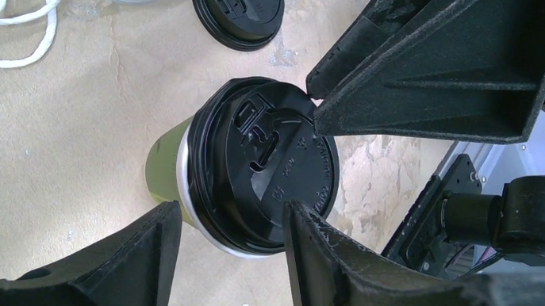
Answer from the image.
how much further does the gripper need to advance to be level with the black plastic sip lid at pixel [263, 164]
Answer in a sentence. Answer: Moving straight along its axis, the tool tip reaches the level of the black plastic sip lid at pixel [263, 164] after 2.4 cm.
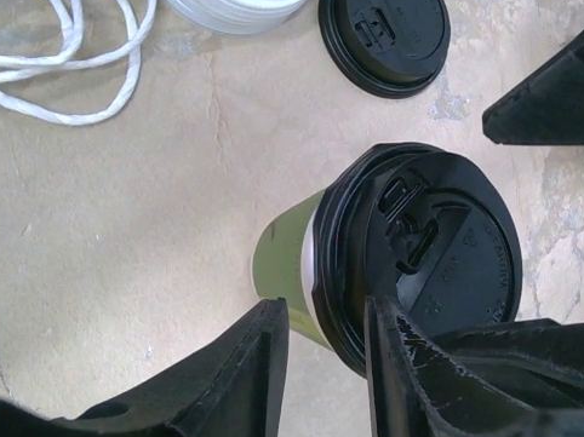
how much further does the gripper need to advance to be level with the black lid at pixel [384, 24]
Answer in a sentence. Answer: Moving straight along its axis, the tool tip reaches the level of the black lid at pixel [384, 24] after 21.7 cm.
